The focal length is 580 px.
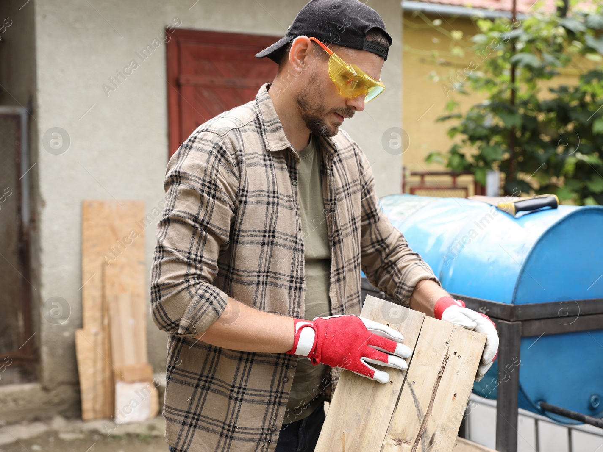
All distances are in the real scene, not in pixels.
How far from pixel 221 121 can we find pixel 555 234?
1.71 metres

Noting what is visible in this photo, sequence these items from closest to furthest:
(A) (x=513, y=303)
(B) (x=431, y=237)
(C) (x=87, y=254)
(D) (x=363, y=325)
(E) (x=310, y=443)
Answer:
1. (D) (x=363, y=325)
2. (E) (x=310, y=443)
3. (A) (x=513, y=303)
4. (B) (x=431, y=237)
5. (C) (x=87, y=254)

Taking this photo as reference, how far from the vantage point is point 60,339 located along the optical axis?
4885 millimetres

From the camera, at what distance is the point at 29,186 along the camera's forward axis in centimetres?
500

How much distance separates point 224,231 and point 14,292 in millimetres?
4462

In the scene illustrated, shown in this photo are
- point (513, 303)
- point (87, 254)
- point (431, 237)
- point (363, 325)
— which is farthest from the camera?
point (87, 254)

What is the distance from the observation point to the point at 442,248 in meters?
2.95

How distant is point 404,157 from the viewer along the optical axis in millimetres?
8266

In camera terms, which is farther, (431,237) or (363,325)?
(431,237)

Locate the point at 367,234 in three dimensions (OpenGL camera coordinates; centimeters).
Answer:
(24, -3, -217)

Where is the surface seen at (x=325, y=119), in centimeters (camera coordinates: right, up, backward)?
(7, 33, -179)

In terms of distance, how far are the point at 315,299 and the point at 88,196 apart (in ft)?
11.7

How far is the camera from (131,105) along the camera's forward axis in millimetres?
4954

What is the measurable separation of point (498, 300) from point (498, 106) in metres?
4.25

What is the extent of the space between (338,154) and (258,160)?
0.39 m

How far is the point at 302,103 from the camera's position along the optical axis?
5.83 feet

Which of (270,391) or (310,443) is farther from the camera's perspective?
(310,443)

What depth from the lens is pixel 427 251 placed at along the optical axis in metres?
3.02

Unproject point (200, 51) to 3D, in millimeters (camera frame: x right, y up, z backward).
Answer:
(-888, 1535, -5168)

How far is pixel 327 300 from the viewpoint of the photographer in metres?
1.88

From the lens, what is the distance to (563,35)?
238 inches

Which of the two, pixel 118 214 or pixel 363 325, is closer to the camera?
pixel 363 325

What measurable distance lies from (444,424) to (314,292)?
0.54m
